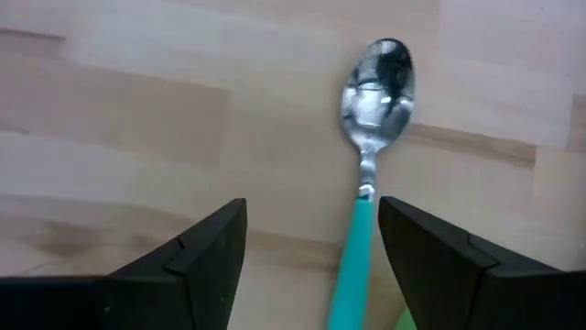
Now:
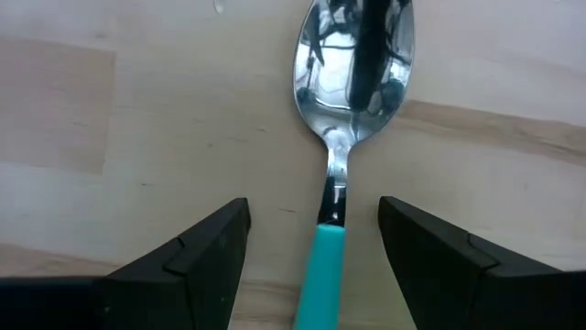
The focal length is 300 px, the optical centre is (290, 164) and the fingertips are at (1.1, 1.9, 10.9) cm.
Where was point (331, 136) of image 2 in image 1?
[363, 143]
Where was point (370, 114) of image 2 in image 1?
[389, 128]
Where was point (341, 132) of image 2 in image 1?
[370, 140]
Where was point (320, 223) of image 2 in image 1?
[357, 199]
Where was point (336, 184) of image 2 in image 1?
[365, 177]
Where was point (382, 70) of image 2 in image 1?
[396, 102]
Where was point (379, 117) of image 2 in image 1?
[395, 131]
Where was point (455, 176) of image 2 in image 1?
[445, 175]
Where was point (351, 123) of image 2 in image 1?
[376, 134]
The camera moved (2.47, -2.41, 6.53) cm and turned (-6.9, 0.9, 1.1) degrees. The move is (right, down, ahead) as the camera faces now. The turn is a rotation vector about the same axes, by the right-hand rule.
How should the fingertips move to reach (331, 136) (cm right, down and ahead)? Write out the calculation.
In image 1: (363, 143)
Lens distortion: small
Corrected for the turn = (363, 143) rotated by (6.9, -0.9, -1.1) degrees = (358, 105)
Shift in y = 105 - 136 = -31 px
Pixels from centre = 105 - 164 = -59 px
Depth = (focal length * move down - pixels from centre * move ahead) / shift = (300 * (-2.41) - (-59) * 6.53) / (-31) = (-723 - (-385.27)) / (-31) = -337.73 / (-31) = 10.9 cm
Right of the camera = (x - centre x) * depth / focal length = (331 - 290) * 10.9 / 300 = 1.5 cm
Down from the camera = (y - centre y) * depth / focal length = (136 - 164) * 10.9 / 300 = -1.0 cm
Offset = (right, down, depth) - fingertips = (1.5, -1.0, 10.9) - (1.1, 1.9, 10.9) = (0.4, -2.9, 0.0) cm
Between the fingers? no
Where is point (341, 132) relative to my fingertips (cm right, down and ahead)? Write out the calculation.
In image 1: (370, 140)
Lens distortion: small
Corrected for the turn = (370, 140) rotated by (6.9, -0.9, -1.1) degrees = (365, 102)
Shift in y = 102 - 132 = -30 px
Pixels from centre = 102 - 164 = -62 px
Depth = (focal length * move down - pixels from centre * move ahead) / shift = (300 * (-2.41) - (-62) * 6.53) / (-30) = (-723 - (-404.86)) / (-30) = -318.14 / (-30) = 10.6 cm
Right of the camera = (x - centre x) * depth / focal length = (341 - 290) * 10.6 / 300 = 1.8 cm
Down from the camera = (y - centre y) * depth / focal length = (132 - 164) * 10.6 / 300 = -1.1 cm
Offset = (right, down, depth) - fingertips = (1.8, -1.1, 10.6) - (1.1, 1.9, 10.9) = (0.7, -3.0, -0.3) cm
Between the fingers? no
